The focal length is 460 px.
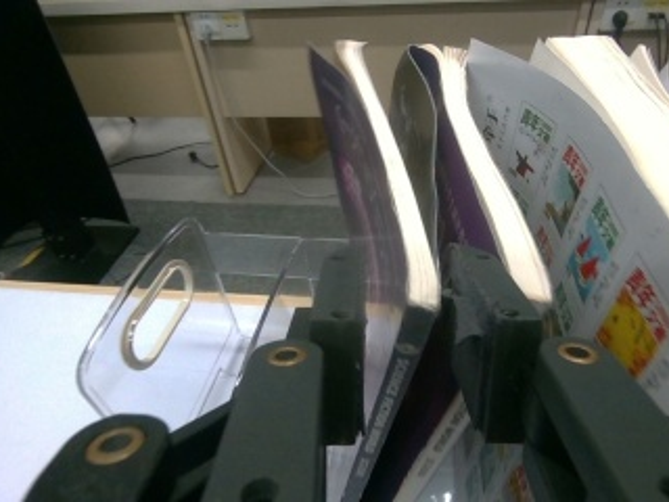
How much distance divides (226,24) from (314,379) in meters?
1.58

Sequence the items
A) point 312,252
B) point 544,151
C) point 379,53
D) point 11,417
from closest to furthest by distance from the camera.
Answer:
point 544,151, point 312,252, point 11,417, point 379,53

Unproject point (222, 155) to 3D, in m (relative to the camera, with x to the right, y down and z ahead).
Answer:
(-0.417, -0.358, 1.743)

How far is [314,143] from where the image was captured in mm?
2006

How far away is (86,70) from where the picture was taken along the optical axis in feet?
5.32

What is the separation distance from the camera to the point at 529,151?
0.612ft

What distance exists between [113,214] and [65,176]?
0.701 ft

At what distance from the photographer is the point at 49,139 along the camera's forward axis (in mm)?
1409

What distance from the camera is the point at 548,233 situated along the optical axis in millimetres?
175

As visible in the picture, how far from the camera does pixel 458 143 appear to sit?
14.1 centimetres

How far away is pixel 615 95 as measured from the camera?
0.15 m

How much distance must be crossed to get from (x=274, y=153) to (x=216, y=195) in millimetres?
354

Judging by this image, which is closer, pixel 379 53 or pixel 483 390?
pixel 483 390

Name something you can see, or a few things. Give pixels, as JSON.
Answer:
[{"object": "purple-covered book", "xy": [362, 210]}, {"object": "clear acrylic stand", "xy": [174, 314]}]

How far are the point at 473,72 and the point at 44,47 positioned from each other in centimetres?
145.4

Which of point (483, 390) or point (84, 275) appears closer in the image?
point (483, 390)

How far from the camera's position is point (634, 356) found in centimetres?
10.8

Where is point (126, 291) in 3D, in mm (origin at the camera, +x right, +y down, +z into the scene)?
(-121, 24, 274)
